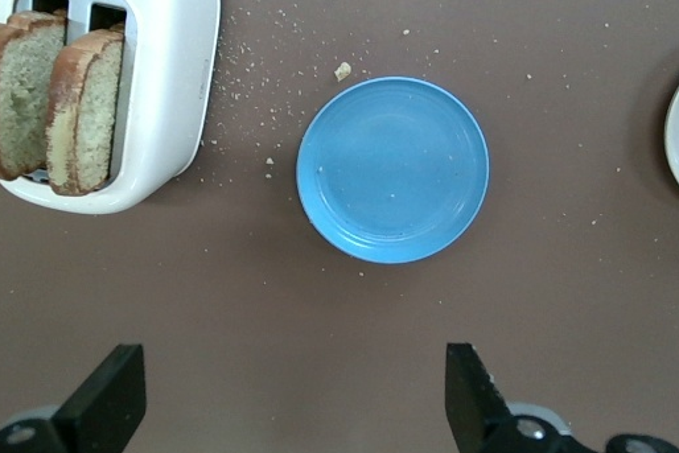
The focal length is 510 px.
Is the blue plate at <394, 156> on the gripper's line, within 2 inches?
no
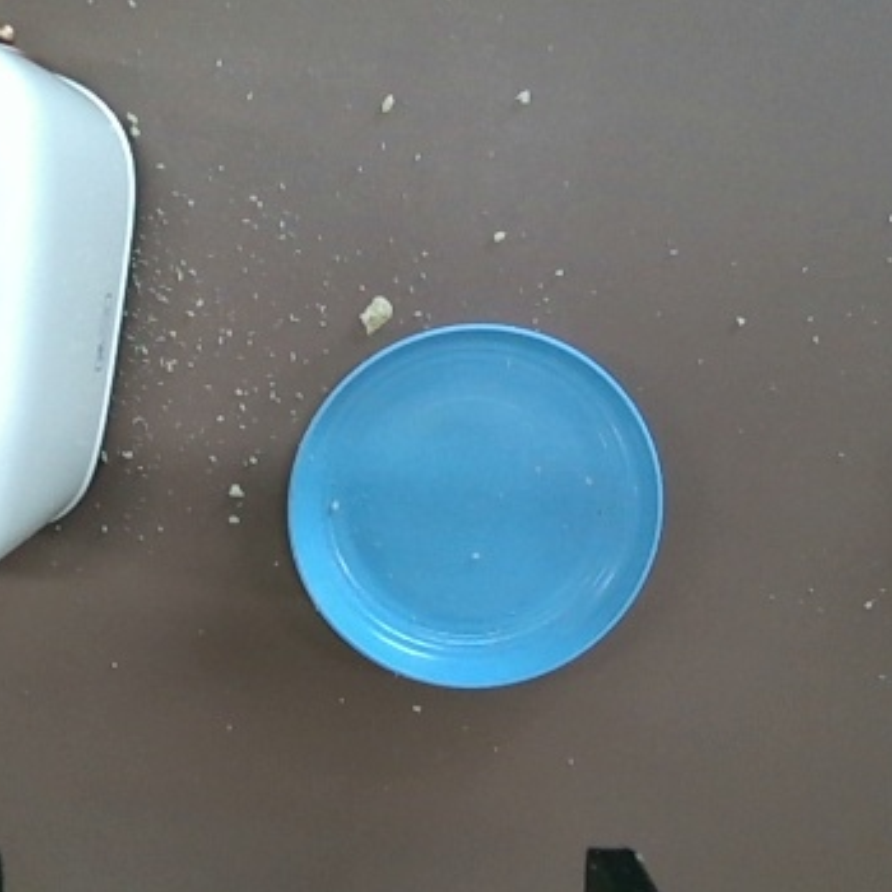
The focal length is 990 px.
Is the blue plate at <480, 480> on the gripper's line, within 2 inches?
no
